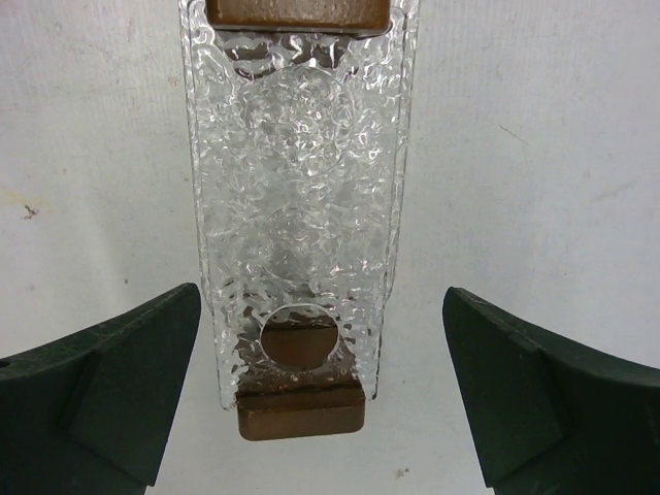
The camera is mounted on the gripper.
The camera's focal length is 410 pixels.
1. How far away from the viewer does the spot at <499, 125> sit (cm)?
23
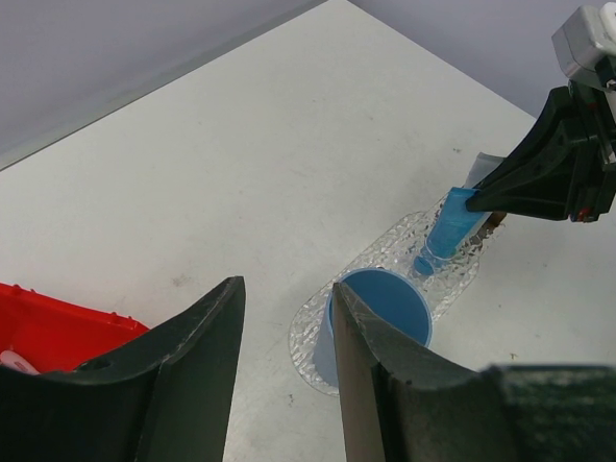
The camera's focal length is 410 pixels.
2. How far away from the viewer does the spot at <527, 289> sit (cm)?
52
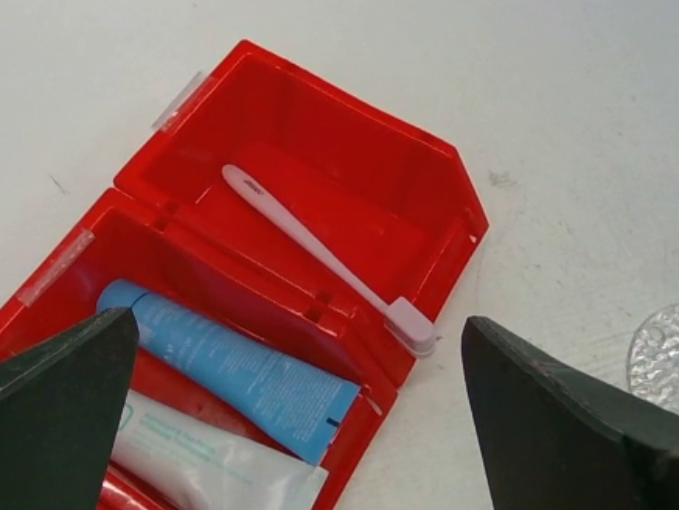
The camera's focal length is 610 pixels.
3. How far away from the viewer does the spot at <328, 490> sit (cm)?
29
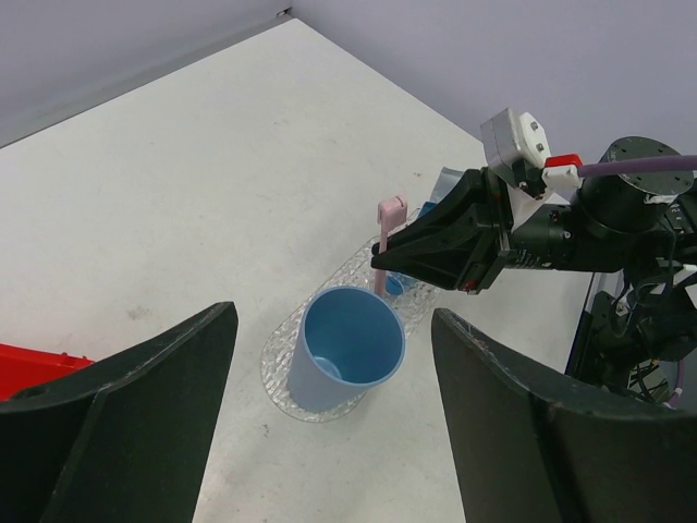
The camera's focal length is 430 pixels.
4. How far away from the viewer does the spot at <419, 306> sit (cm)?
54
